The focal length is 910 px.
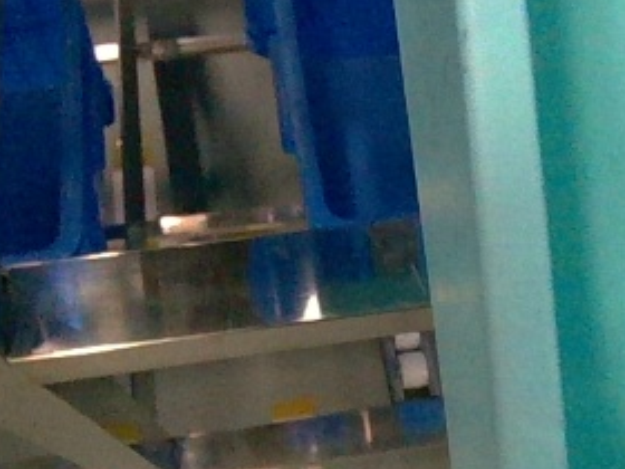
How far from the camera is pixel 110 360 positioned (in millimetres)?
343

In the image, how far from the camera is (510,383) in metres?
0.069

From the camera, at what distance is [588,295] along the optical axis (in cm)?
16.0

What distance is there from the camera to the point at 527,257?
6.3 cm

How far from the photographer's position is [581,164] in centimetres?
16.0

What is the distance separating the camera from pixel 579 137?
0.526 ft

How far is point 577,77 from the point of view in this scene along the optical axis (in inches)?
6.33

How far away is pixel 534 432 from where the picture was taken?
0.069 meters

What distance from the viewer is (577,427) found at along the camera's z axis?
0.496 feet
